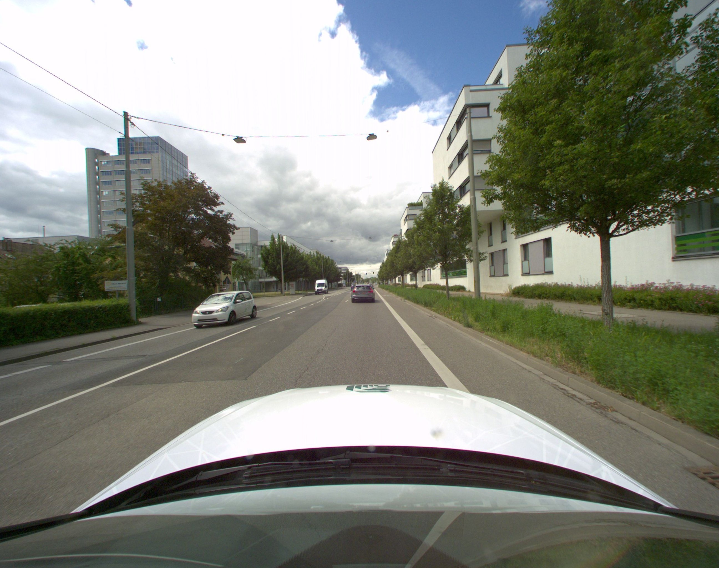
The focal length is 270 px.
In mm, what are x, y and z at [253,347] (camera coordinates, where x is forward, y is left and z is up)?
(6696, 2751, -1610)

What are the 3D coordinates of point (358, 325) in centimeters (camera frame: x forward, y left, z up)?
(972, 23, -153)

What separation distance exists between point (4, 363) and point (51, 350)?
104 centimetres

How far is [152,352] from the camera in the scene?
6.96 m

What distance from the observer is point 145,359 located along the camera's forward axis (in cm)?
616

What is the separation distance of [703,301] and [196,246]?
2506cm

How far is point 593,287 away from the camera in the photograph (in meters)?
12.8

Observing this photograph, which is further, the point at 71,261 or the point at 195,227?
the point at 71,261

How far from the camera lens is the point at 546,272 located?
695 inches

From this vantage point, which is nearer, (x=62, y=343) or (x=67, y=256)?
(x=62, y=343)

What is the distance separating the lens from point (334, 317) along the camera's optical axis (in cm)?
1212

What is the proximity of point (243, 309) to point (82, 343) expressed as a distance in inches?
213

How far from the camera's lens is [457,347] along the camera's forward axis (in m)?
6.24

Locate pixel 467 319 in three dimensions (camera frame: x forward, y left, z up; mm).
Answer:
(8300, -3167, -1131)

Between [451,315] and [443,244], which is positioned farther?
[443,244]

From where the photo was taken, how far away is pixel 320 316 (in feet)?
41.5

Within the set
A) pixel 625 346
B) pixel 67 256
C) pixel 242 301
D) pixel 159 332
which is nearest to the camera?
pixel 625 346

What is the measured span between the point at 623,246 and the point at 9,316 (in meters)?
23.6

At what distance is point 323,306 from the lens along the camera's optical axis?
19.2 metres

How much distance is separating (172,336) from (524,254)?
2228 centimetres

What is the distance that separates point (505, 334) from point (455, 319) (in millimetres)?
3302

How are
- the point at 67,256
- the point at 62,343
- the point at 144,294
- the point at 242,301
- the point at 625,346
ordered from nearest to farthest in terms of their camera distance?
the point at 625,346
the point at 62,343
the point at 242,301
the point at 144,294
the point at 67,256

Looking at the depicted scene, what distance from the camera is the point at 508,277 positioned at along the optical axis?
2262 centimetres
